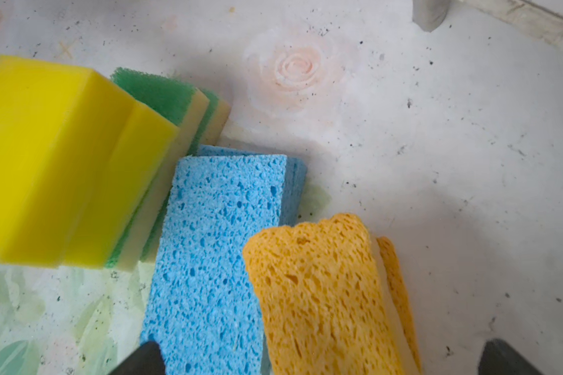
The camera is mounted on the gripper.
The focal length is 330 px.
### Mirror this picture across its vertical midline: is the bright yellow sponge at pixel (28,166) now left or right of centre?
Right.

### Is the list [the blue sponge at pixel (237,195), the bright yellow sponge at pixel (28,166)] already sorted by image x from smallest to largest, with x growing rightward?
No.

